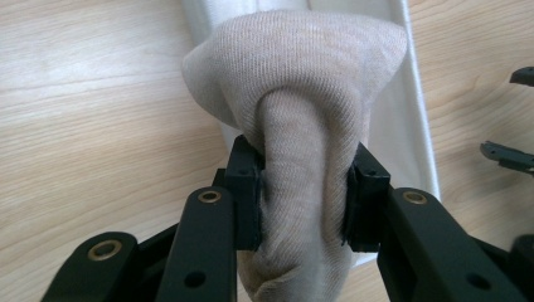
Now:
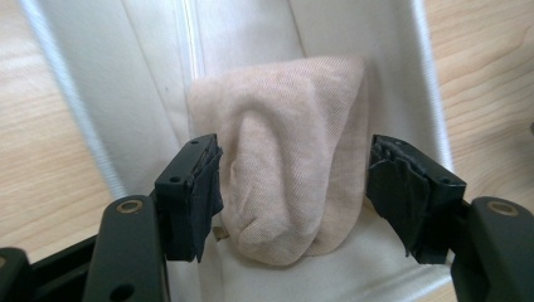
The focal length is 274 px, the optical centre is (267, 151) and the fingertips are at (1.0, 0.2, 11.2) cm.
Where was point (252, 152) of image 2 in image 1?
[293, 159]
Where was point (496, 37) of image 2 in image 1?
[455, 82]
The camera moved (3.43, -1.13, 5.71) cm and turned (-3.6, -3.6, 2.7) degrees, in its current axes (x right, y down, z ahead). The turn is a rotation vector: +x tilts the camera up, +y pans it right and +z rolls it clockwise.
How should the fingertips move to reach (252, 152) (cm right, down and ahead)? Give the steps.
Match in image 1: (293, 159)
Lens distortion: small
Corrected for the turn = (293, 159) rotated by (3.6, 3.6, -2.7) degrees = (310, 140)
Parallax in x = 310 - 252 = 58 px
Pixels from centre = 310 - 267 = 43 px
Depth = (focal length * move right - pixels from centre * move ahead) / parallax = (274 * 3.43 - 43 * 5.71) / 58 = (939.82 - 245.53) / 58 = 694.29 / 58 = 12.0 cm
Right of the camera = (x - centre x) * depth / focal length = (252 - 267) * 12.0 / 274 = -0.7 cm
Down from the camera = (y - centre y) * depth / focal length = (152 - 151) * 12.0 / 274 = 0.0 cm
Offset = (right, down, depth) - fingertips = (-0.7, 0.0, 12.0) - (1.0, 0.2, 11.2) = (-1.7, -0.2, 0.8) cm
If I closed now, would that point be between the fingertips? maybe
